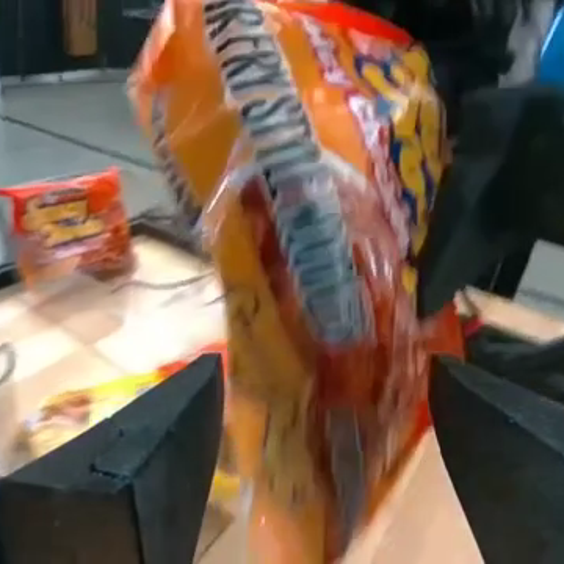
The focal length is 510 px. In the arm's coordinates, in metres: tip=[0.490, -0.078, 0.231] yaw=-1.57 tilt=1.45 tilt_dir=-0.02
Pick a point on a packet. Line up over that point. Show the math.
Packet: pixel (309, 268)
Spot straight below the gripper: (328, 374)
Error right in the picture ≈ -0.010 m
Error up in the picture ≈ -0.002 m
Picture right, in the arm's axes = (cos(yaw), sin(yaw)) = (cos(-1.57), sin(-1.57)) = (0.001, -1.000)
Picture up, in the arm's axes = (-sin(yaw), cos(yaw)) = (1.000, 0.001)
Move = error right × picture right + error up × picture up = -0.010 × (0.001, -1.000) + (-0.002) × (1.000, 0.001) = (-0.002, 0.010) m
Goal = tip + move = (0.490, -0.078) + (-0.002, 0.010) = (0.488, -0.068) m
Distance to move = √((-0.002)² + 0.010²) = 0.010 m
Lined up already (within 0.02 m)? 0.010 < 0.02, so yes
